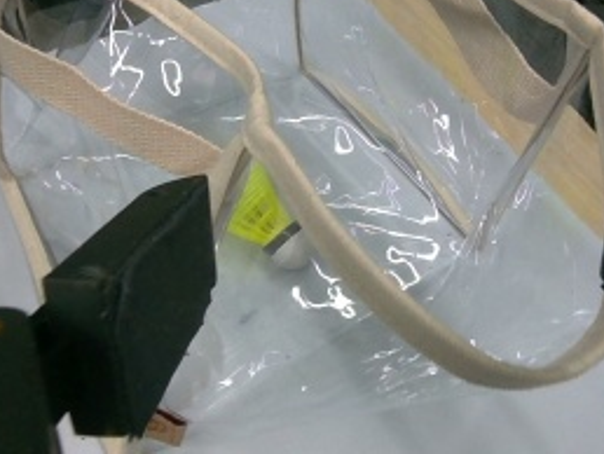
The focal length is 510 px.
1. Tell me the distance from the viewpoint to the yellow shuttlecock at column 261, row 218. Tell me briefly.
Its depth is about 311 mm.
